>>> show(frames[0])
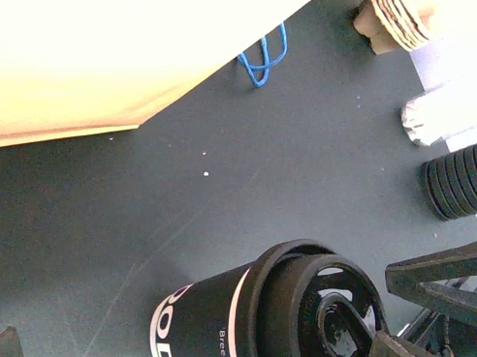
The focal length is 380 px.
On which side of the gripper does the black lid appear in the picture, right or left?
right
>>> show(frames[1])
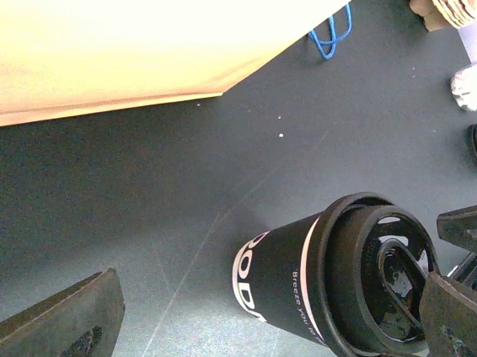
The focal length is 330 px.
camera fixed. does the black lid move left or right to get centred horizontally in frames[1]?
left
